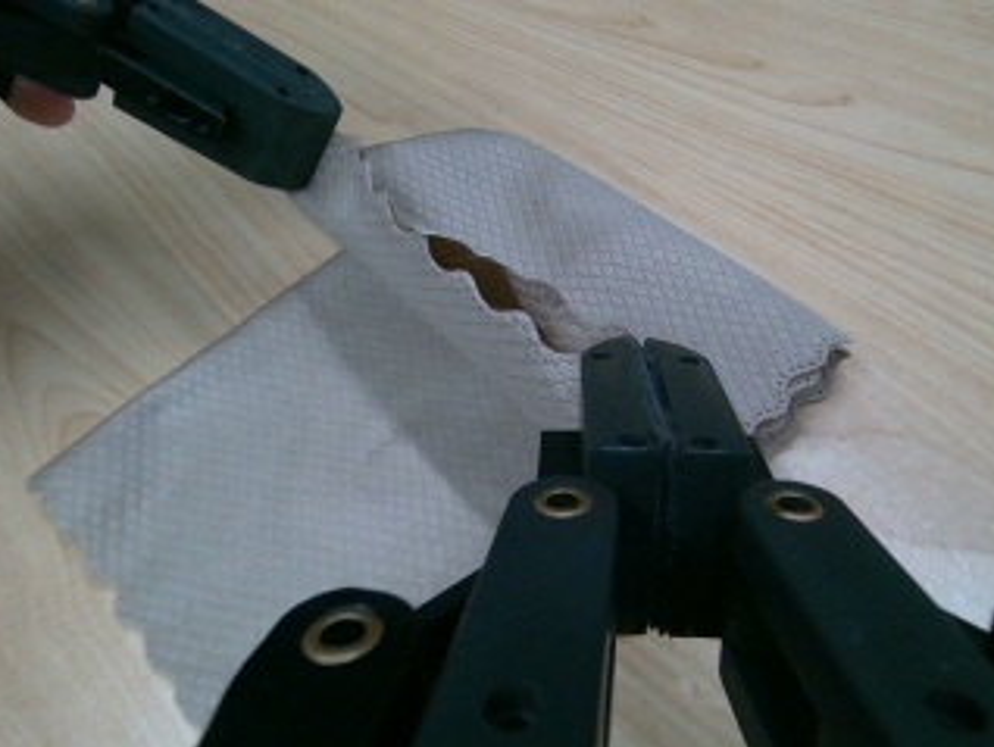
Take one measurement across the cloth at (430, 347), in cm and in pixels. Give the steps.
Actual size ≈ 16.3 cm
Opposite edges: (71, 536), (666, 225)
Size in the image = sqrt((666 - 71)^2 + (536 - 225)^2) = 671 px
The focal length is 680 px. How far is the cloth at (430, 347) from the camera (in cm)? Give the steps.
Distance = focal length * actual size / size in the image = 680 * 16.3 / 671 = 16.5 cm
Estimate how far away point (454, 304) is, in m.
0.124
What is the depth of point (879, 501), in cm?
14.1
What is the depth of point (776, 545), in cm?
6.6
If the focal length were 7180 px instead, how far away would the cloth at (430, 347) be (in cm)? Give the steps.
Distance = focal length * actual size / size in the image = 7180 * 16.3 / 671 = 174.4 cm
